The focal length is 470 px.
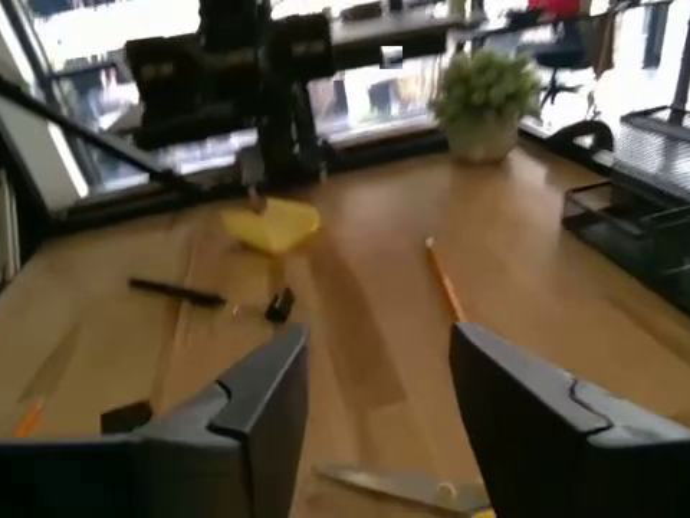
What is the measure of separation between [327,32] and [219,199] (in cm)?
31.7

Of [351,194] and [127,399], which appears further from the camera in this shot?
[351,194]

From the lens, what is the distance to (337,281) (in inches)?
17.80

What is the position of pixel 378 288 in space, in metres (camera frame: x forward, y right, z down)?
(0.432, 0.031, 0.027)

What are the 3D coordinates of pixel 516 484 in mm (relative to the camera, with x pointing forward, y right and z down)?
(75, 28, 36)

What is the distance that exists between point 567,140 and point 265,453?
662 millimetres

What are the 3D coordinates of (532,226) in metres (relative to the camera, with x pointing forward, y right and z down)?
(0.482, 0.193, -0.033)

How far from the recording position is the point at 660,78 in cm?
332.1

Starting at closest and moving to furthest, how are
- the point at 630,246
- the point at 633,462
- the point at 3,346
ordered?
1. the point at 633,462
2. the point at 630,246
3. the point at 3,346

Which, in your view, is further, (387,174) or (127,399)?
(387,174)

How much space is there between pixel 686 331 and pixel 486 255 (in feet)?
0.56

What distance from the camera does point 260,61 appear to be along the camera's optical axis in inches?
17.33

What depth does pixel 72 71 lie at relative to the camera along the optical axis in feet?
9.66

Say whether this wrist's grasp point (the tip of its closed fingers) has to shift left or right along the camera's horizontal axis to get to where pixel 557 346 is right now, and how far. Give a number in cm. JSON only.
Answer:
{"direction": "right", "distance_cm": 14.2}

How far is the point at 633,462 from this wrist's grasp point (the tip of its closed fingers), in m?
0.06

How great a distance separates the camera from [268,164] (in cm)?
68.3

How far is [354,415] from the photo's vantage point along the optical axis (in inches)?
12.22

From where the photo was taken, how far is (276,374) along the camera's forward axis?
0.07 m

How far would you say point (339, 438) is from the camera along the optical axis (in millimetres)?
296

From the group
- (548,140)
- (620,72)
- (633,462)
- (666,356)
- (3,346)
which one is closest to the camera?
(633,462)

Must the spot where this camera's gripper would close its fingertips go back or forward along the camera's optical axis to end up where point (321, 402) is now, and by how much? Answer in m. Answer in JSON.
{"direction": "forward", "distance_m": 0.216}

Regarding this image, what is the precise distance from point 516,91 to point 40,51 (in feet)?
10.73

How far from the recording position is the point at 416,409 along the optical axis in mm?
306

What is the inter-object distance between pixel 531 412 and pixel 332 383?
0.28 m

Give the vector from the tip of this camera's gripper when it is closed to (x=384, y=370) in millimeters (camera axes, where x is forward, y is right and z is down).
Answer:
(232, 19, 63)

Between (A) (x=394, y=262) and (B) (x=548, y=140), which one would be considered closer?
(A) (x=394, y=262)

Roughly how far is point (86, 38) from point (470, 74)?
310.0 centimetres
